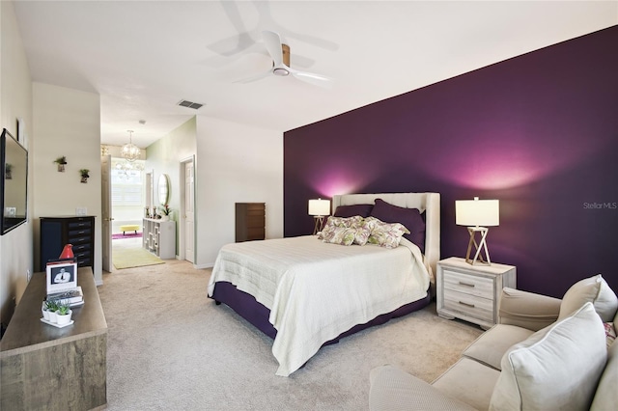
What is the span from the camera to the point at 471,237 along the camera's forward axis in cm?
293

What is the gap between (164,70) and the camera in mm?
3295

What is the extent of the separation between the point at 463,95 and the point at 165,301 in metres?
4.33

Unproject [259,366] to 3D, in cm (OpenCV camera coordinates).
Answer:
(-37, 120, 212)

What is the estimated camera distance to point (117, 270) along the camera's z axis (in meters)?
4.96

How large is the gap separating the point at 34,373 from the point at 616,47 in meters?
4.68

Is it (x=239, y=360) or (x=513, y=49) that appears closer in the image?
(x=239, y=360)

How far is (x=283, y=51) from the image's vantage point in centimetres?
266

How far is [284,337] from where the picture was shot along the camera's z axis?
2098 mm

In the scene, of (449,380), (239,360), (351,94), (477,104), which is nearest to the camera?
(449,380)

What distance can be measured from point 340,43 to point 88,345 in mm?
3001

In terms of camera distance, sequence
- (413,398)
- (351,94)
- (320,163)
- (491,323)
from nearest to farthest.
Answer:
1. (413,398)
2. (491,323)
3. (351,94)
4. (320,163)

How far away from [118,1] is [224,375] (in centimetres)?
287

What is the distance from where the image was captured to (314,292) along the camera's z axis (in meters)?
2.24

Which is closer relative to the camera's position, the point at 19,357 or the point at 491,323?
the point at 19,357

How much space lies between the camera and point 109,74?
3424mm

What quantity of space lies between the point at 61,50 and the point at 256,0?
7.36ft

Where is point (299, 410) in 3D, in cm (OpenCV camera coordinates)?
(-5, 121, 168)

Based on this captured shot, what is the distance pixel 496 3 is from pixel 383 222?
227 cm

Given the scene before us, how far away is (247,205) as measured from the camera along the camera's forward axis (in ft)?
18.3

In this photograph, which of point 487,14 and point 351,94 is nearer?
point 487,14

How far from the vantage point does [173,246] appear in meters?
6.05

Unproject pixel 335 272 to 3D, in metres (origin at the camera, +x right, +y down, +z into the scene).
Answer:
(0.23, 0.57, 2.44)
